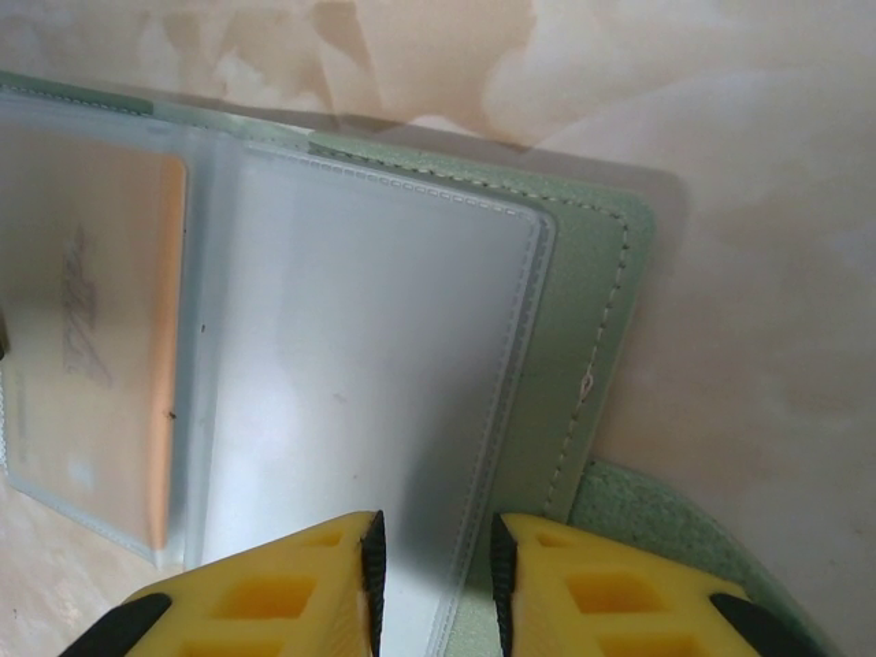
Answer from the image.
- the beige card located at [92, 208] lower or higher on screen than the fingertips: higher
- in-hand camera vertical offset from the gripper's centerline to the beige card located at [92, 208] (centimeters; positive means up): +5
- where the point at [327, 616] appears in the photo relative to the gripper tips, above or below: below
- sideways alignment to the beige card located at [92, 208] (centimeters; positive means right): -7
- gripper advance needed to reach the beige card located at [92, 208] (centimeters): 4
